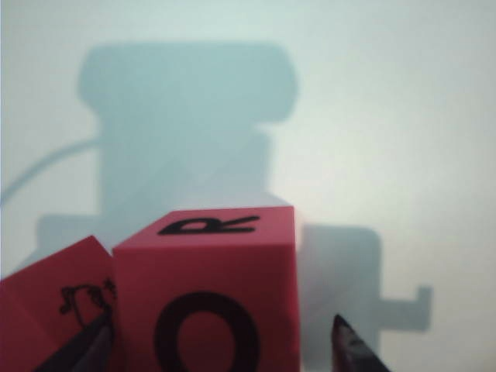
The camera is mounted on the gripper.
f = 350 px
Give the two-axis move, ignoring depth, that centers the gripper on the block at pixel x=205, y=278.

Left 4 millimeters; up 13 millimeters

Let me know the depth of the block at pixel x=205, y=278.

93 millimeters

